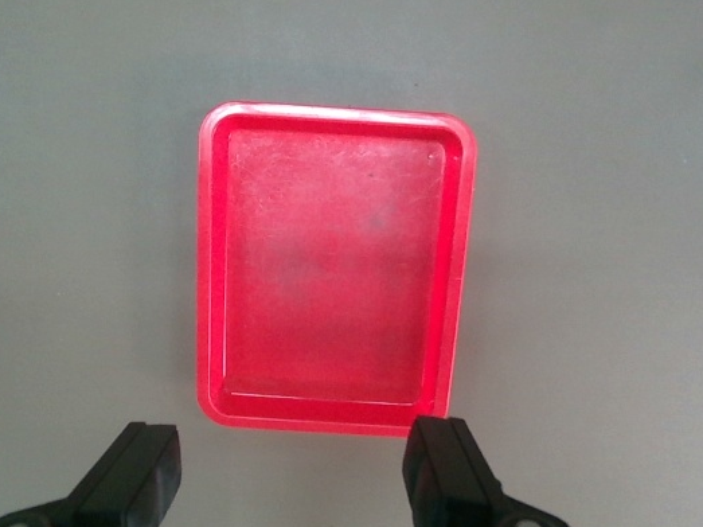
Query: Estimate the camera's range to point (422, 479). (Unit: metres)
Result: 0.171
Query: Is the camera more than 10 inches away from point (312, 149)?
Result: Yes.
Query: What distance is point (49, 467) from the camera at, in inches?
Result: 23.0
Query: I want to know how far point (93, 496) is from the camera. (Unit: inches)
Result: 5.0
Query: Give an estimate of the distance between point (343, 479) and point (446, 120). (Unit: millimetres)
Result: 407
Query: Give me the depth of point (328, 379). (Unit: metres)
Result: 0.568
